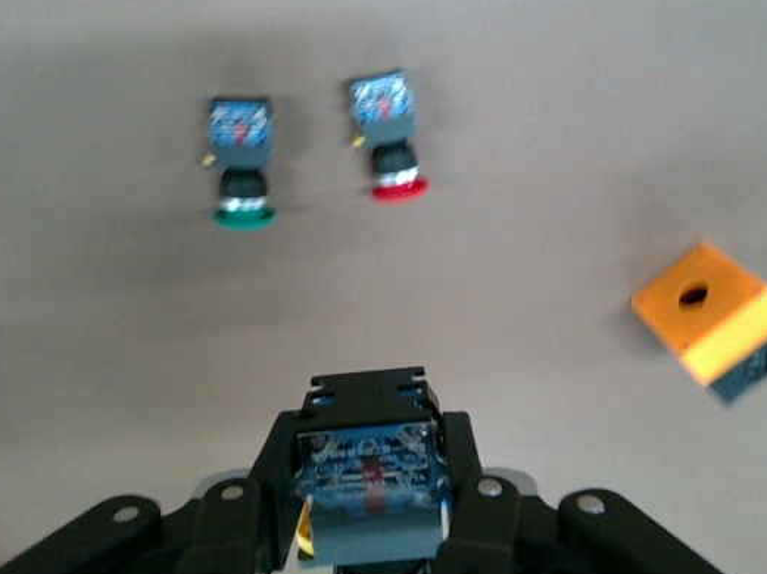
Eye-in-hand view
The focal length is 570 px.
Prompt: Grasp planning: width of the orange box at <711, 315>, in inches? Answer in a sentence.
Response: The orange box at <711, 315> has a width of 2.9 inches.

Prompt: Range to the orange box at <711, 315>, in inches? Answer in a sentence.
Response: Looking through the camera, the orange box at <711, 315> is about 14.9 inches away.

